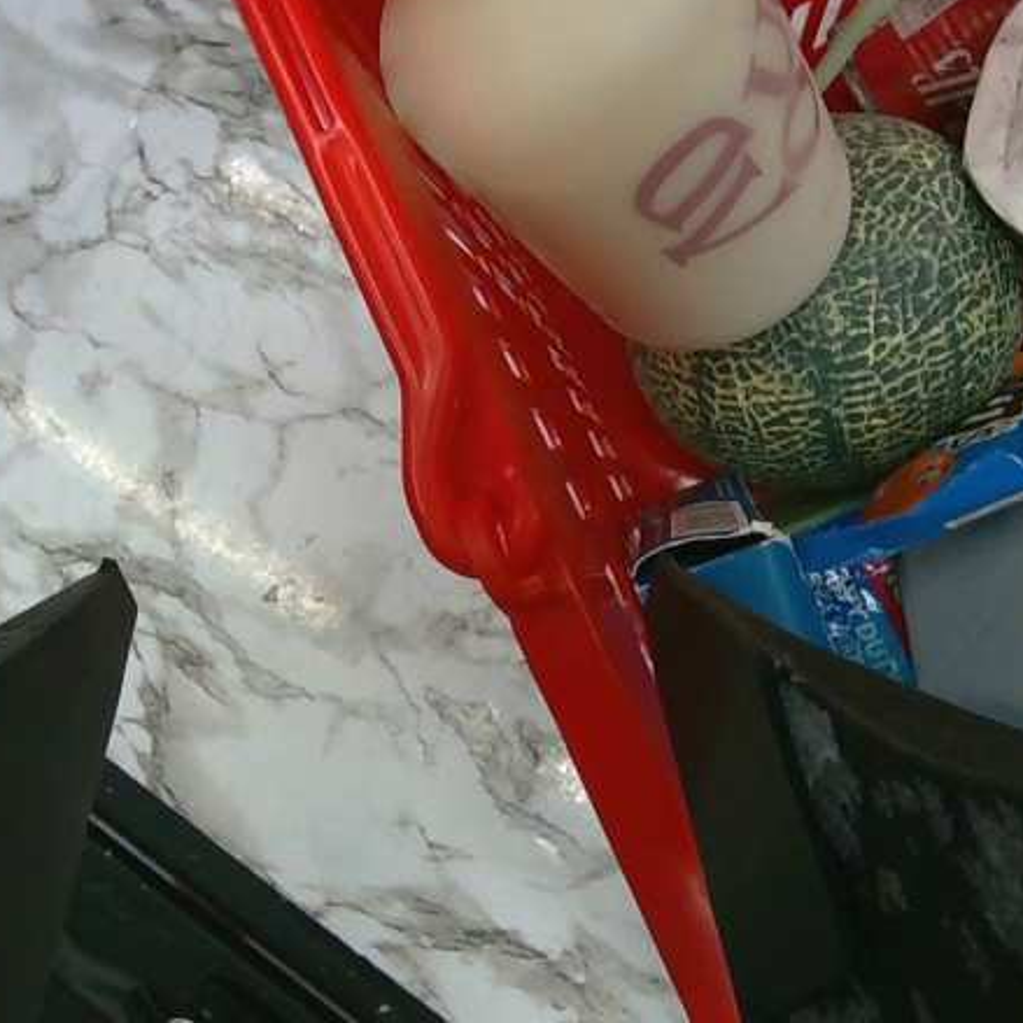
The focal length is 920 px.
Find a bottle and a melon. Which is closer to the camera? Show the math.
Bottle: pixel (628, 115), depth ≈ 16.9 cm
Melon: pixel (861, 325), depth ≈ 24.7 cm
Comparison: 16.9 < 24.7
Closer to the camera: bottle
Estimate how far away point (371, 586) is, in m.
0.399
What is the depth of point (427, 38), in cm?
16.9
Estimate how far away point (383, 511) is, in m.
0.398
